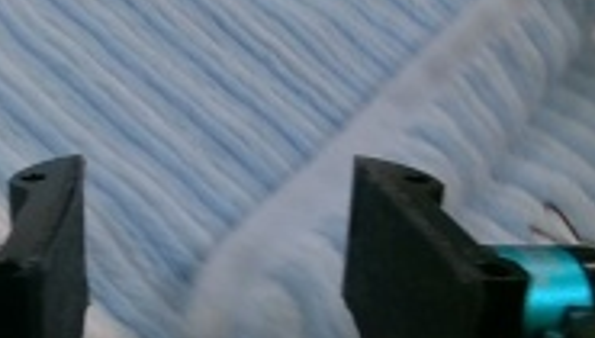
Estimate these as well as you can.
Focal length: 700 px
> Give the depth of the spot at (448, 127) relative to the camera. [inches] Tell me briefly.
Around 8.0 inches.
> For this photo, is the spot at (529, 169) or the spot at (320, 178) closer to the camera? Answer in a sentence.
Pretty sure it's the spot at (320, 178).
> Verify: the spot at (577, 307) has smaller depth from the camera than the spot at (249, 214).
Yes
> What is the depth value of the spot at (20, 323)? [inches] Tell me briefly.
Approximately 2.7 inches.
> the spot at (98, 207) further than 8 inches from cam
No
